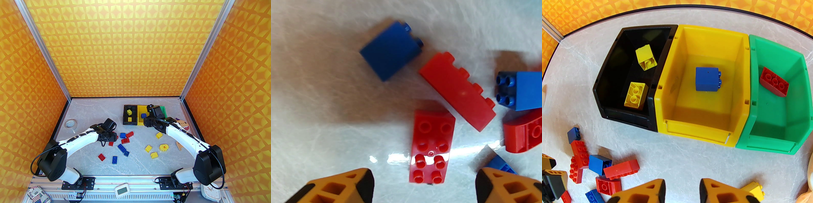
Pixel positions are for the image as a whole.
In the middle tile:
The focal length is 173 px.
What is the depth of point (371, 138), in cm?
14.7
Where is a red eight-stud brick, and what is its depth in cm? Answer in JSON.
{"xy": [430, 147], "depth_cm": 13.2}
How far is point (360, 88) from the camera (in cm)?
14.2
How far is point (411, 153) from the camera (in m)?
0.132
